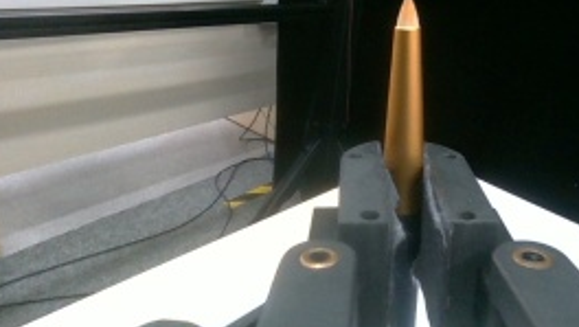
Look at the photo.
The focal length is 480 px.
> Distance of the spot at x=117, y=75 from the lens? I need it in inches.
58.6 in
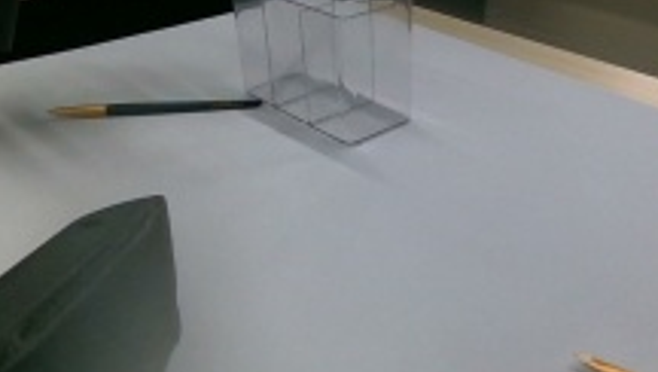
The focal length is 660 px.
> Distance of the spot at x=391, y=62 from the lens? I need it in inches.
16.6 in
